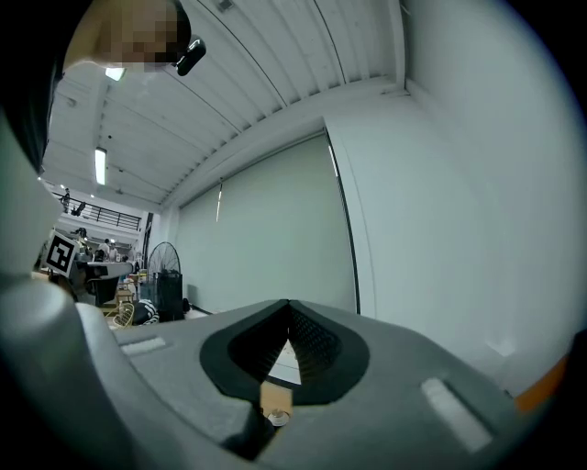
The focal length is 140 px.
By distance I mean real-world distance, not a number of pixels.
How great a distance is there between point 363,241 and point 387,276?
265 millimetres

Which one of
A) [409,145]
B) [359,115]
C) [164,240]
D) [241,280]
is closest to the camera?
[409,145]

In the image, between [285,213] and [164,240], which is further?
[164,240]

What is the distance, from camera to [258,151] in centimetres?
163.1

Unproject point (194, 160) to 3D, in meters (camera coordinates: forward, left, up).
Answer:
(1.918, 1.665, 1.226)

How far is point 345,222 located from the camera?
114.3 cm

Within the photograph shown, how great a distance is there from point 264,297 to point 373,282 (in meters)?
1.06

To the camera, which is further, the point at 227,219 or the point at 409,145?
the point at 227,219

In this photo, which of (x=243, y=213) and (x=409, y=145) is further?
(x=243, y=213)

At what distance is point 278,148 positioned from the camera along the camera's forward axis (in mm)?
1586

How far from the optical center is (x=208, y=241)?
6.347 ft

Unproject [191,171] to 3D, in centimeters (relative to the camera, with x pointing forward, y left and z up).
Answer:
(215.3, 191.6, 115.1)

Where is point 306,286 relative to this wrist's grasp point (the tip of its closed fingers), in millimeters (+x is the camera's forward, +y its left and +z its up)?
(1085, -134, -440)

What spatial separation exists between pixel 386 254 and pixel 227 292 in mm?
1747

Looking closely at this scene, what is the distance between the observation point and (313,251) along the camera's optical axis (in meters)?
1.22

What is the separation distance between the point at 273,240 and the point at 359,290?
0.93 metres

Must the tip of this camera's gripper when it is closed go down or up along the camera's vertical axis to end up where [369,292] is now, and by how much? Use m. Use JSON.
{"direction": "down", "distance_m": 0.320}

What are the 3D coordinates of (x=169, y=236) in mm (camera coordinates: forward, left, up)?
(2532, 2800, -98)

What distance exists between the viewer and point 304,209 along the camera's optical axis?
132.5 centimetres

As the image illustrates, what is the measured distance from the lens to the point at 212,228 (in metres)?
1.95

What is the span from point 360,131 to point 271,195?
3.629ft

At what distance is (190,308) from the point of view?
6.265 ft

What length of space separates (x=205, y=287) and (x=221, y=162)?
187.4 cm

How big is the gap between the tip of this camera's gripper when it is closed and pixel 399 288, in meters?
0.91

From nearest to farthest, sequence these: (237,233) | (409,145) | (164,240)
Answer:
(409,145) → (237,233) → (164,240)

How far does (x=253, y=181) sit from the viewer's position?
5.608 feet

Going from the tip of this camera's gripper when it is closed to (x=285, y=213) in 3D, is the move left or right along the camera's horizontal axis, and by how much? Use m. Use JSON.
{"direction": "left", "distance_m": 0.064}
